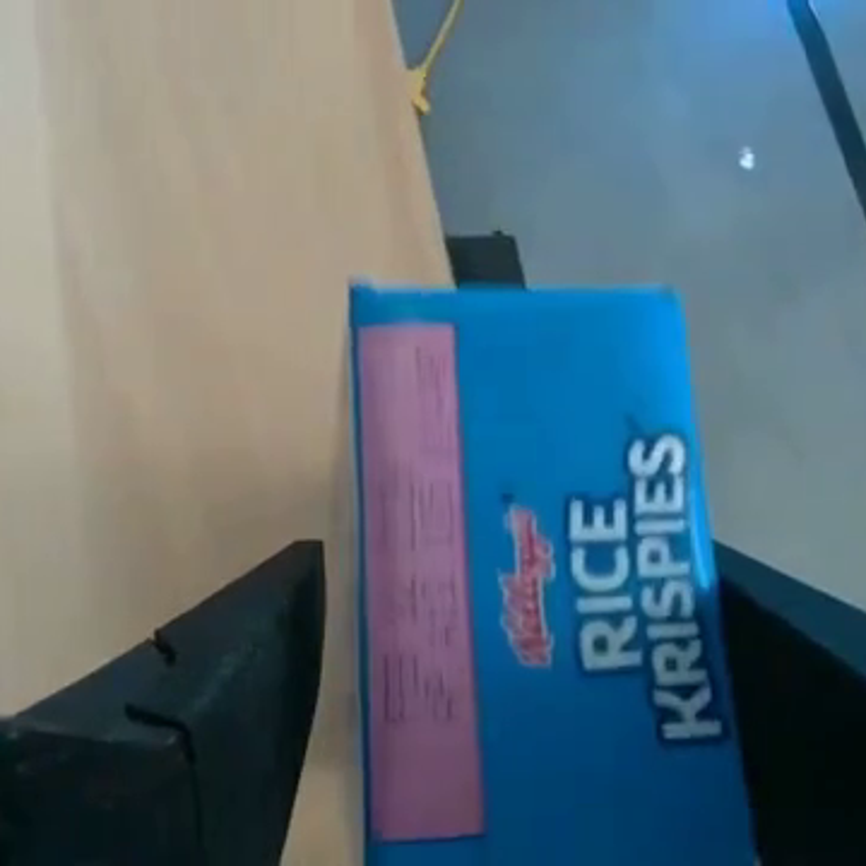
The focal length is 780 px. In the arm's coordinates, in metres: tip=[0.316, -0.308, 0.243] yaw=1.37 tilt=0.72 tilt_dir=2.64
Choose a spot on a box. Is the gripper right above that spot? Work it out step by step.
Box: pixel (530, 554)
Going straight down, the gripper lands at: (509, 566)
Gap right in the image: about -0.006 m (measured in the arm's xy plane; from this camera angle, the point appears right of the landing spot)
Gap up in the image: about -0.002 m
Image right, in the arm's axes = (cos(yaw), sin(yaw)) = (cos(1.37), sin(1.37)) = (0.199, 0.980)
Image up, in the arm's axes = (-sin(yaw), cos(yaw)) = (-0.980, 0.199)
Move = gap right * image right + gap up * image up = -0.006 * (0.199, 0.980) + (-0.002) * (-0.980, 0.199) = (0.001, -0.006) m
New position = tip + move = (0.316, -0.308) + (0.001, -0.006) = (0.317, -0.314) m
Distance to move = sqrt(0.001^2 + (-0.006)^2) = 0.006 m
Lined up (within 0.02 m)? 0.006 < 0.02, so yes
